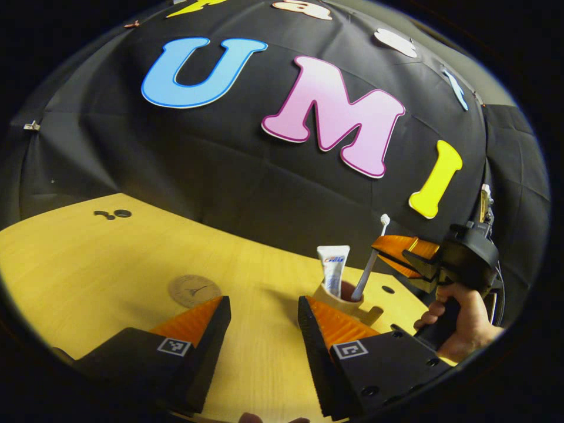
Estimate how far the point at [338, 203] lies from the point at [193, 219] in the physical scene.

approx. 43.3 centimetres

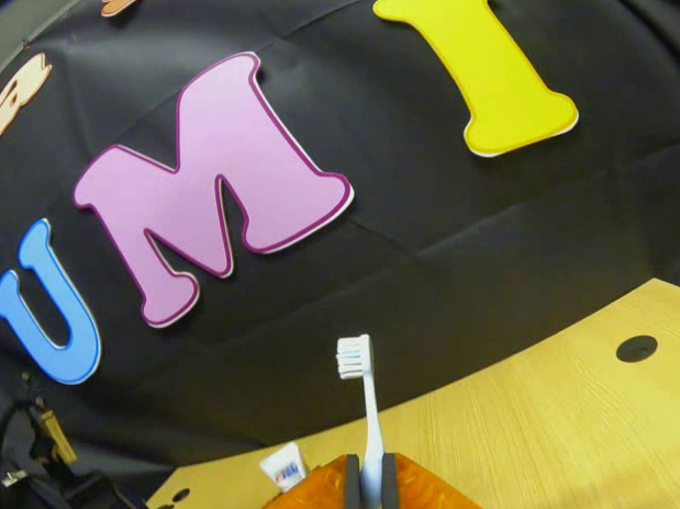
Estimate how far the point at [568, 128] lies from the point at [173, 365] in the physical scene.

approx. 67.9 centimetres

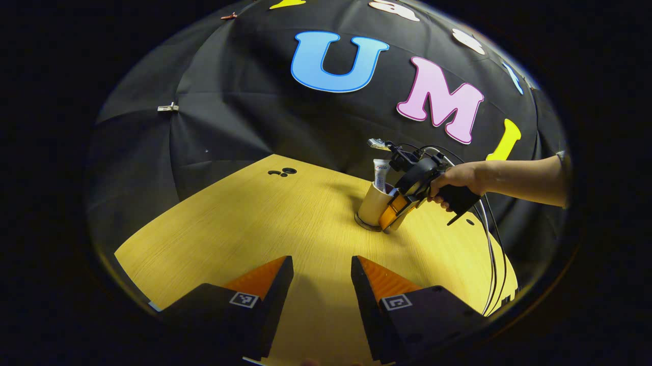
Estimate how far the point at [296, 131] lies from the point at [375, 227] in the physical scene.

approx. 47.2 centimetres

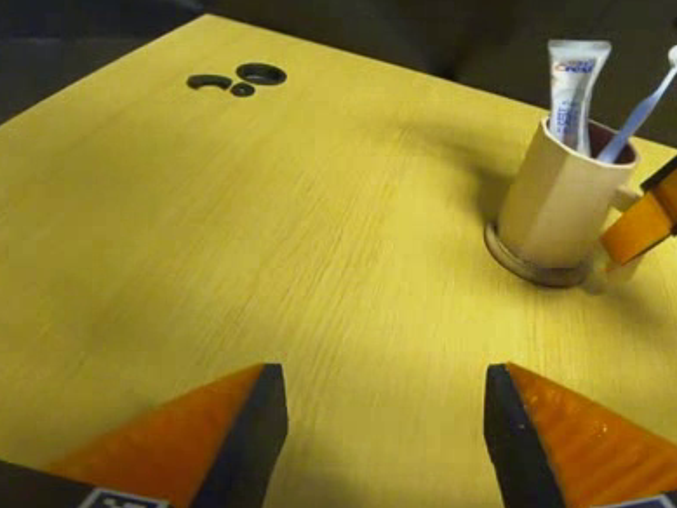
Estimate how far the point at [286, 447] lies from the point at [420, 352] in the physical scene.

approx. 10.4 centimetres

